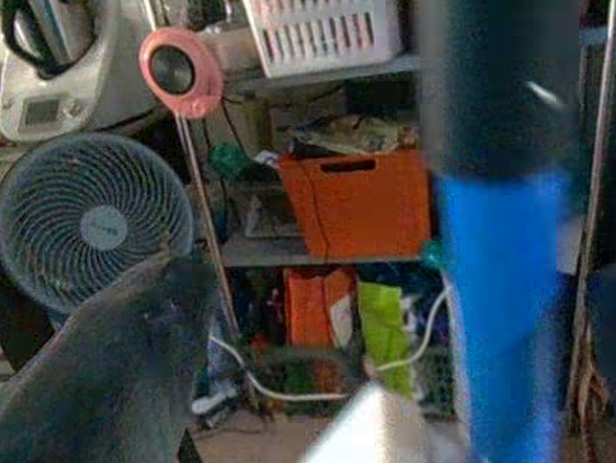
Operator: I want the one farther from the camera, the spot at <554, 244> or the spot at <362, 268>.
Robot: the spot at <362, 268>
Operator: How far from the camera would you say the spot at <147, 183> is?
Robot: 866 millimetres
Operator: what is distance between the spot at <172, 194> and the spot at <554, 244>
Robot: 841 millimetres
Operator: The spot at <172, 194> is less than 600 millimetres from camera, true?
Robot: no
